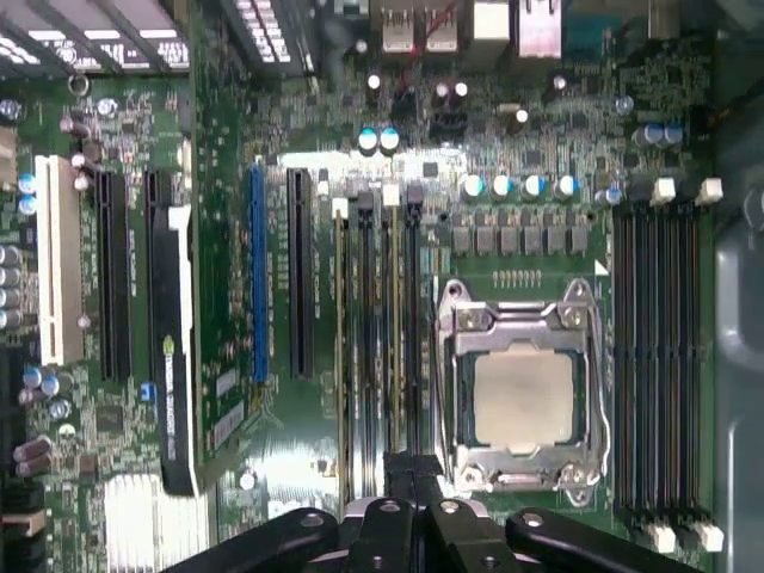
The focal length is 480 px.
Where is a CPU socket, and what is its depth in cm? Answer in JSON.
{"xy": [521, 382], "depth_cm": 20.4}
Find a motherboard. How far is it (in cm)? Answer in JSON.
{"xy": [277, 281], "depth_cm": 20.9}
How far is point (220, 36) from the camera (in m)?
0.157
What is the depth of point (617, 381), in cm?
21.2
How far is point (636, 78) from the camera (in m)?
0.211
